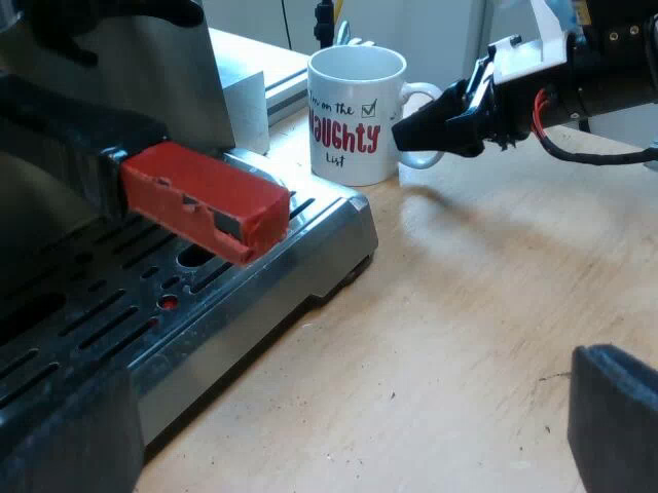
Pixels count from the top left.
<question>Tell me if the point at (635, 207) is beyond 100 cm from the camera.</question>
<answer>No.</answer>
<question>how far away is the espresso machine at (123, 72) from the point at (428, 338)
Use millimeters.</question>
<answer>243 mm.</answer>
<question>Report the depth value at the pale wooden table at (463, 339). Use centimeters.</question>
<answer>39.4 cm.</answer>
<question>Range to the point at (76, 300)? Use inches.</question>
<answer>13.4 in.</answer>
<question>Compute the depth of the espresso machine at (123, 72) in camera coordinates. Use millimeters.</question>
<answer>365 mm.</answer>
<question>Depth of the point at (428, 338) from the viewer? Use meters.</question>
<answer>0.395 m.</answer>
